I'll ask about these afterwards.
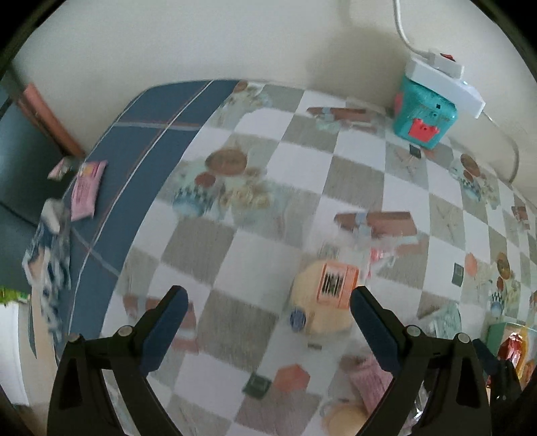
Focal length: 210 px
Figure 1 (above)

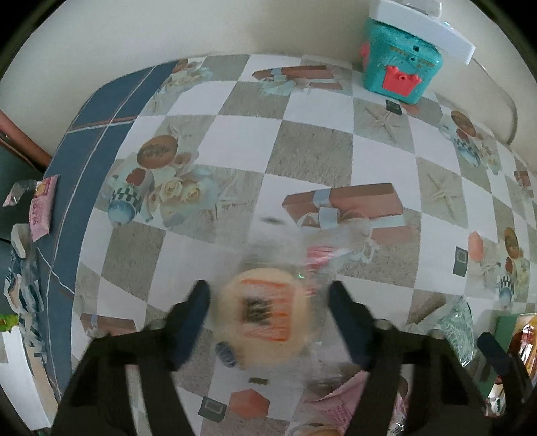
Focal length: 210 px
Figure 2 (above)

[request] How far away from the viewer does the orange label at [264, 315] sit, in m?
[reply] 0.090 m
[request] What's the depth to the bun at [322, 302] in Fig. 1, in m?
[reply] 0.134 m
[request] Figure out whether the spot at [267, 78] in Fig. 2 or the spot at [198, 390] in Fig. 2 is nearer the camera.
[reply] the spot at [198, 390] in Fig. 2
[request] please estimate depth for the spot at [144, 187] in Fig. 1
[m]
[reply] 0.234 m
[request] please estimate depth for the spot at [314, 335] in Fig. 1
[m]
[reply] 0.160 m
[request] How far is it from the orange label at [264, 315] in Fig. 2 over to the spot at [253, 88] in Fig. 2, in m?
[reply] 0.220 m
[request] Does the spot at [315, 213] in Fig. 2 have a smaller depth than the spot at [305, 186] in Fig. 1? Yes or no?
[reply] yes
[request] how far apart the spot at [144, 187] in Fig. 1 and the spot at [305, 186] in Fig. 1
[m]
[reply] 0.204 m
